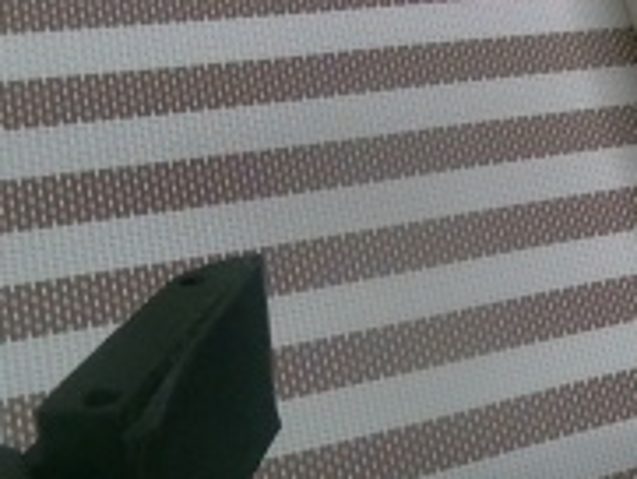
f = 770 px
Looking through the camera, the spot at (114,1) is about 19 cm away.
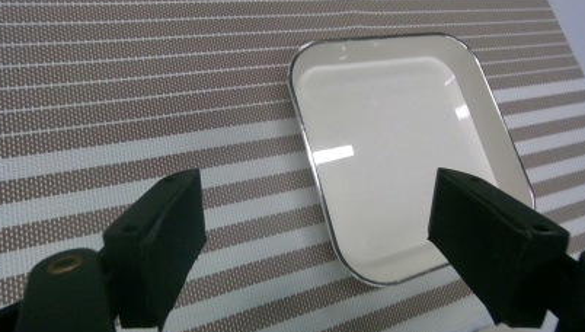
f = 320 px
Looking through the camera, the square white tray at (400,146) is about 22 cm away.
